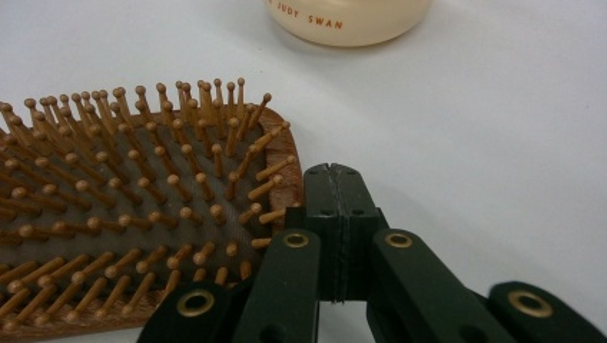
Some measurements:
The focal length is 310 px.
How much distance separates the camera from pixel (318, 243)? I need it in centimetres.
7
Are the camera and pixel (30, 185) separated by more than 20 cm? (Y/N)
N
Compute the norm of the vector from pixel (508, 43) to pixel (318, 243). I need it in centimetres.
18
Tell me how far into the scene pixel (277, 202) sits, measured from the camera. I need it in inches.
4
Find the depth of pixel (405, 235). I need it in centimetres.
7
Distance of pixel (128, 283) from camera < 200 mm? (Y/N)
Y
